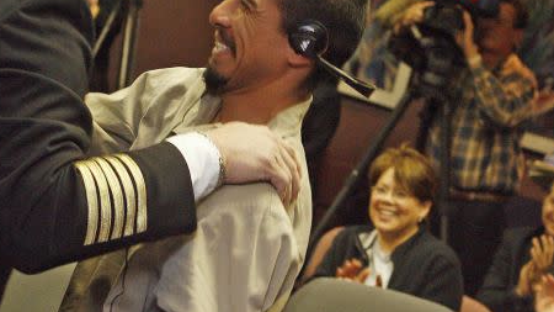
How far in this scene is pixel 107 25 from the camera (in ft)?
19.8

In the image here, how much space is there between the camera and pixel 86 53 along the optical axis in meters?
1.52

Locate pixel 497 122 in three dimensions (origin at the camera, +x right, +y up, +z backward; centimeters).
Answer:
(84, 13, -512)

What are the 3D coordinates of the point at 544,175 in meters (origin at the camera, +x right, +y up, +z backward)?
(0.99, -0.07, -4.96)

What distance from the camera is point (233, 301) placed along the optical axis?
5.13 feet

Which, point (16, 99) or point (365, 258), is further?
point (365, 258)

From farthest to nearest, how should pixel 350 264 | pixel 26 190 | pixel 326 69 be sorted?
1. pixel 350 264
2. pixel 326 69
3. pixel 26 190

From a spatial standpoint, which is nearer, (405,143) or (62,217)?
(62,217)

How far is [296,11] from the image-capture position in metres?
1.68

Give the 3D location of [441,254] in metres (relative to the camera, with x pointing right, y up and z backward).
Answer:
(0.51, -0.31, -4.20)

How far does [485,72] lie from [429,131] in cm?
35

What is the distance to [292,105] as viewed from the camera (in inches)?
68.0

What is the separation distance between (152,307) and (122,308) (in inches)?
1.5

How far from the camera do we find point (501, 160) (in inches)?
206

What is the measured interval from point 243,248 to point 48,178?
29cm

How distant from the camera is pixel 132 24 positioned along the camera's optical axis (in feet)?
20.4

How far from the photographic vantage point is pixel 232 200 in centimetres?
157

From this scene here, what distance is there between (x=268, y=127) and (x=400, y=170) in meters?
2.69

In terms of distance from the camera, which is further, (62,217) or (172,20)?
(172,20)

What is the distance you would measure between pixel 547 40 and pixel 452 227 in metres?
3.10

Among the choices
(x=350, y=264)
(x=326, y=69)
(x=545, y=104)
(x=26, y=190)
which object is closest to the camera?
(x=26, y=190)

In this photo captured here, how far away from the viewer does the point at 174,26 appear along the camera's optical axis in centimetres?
835

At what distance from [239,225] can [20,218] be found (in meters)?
0.30
